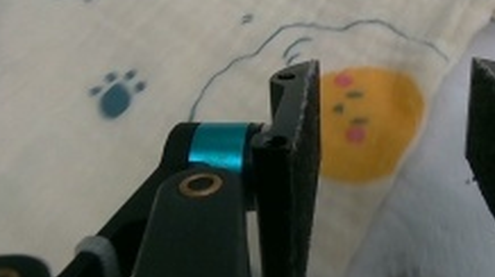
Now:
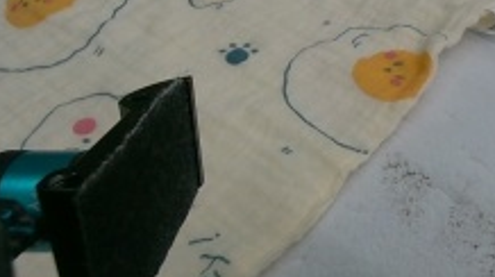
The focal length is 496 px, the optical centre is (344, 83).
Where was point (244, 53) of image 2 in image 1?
[125, 92]
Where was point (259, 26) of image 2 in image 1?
[150, 32]
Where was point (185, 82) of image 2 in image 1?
on the gripper
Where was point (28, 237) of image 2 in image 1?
on the gripper
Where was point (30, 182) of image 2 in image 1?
on the gripper
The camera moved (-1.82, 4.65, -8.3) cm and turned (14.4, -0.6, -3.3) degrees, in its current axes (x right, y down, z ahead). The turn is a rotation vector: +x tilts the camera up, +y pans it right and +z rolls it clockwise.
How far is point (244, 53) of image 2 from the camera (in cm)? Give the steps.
In image 1: (125, 92)
Lens distortion: small
Without the rotation = (125, 92) rotated by (-14.4, 0.6, 3.3) degrees = (120, 206)
Disparity in y = 206 - 53 = 153 px
Pixels from centre = 206 - 83 = 123 px
Depth = (focal length * move down - pixels from centre * move ahead) / disparity = (496 * 4.65 - 123 * (-8.3)) / 153 = (2306.4 - (-1020.9)) / 153 = 3327.3 / 153 = 21.7 cm
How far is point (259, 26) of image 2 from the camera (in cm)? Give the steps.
In image 1: (150, 32)
Lens distortion: small
Without the rotation = (150, 32) rotated by (-14.4, 0.6, 3.3) degrees = (155, 146)
Disparity in y = 146 - 26 = 120 px
Pixels from centre = 146 - 83 = 63 px
Depth = (focal length * move down - pixels from centre * move ahead) / disparity = (496 * 4.65 - 63 * (-8.3)) / 120 = (2306.4 - (-522.9)) / 120 = 2829.3 / 120 = 23.6 cm
